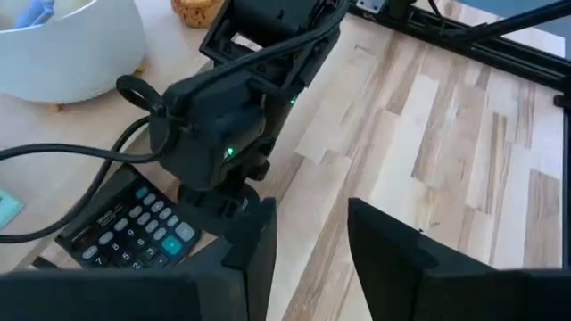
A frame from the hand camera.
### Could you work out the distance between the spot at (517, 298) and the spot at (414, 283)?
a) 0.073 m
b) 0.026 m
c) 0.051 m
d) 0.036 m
b

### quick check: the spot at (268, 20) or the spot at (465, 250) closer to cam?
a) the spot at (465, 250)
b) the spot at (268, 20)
b

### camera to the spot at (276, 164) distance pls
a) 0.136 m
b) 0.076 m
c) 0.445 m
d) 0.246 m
c

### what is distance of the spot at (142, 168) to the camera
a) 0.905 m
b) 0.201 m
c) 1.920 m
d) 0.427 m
d

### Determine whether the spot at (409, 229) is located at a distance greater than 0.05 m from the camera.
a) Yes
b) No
a

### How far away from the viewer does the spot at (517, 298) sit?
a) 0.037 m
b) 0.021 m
a

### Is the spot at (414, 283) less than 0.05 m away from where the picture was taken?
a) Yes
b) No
b

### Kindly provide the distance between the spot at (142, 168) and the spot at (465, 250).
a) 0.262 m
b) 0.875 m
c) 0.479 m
c

